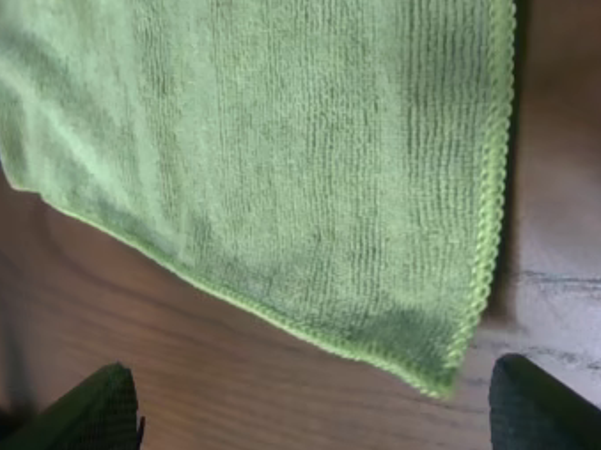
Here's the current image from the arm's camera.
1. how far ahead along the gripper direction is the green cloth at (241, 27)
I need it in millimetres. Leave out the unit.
109
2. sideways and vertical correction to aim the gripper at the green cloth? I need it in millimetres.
19 to the left; 44 up
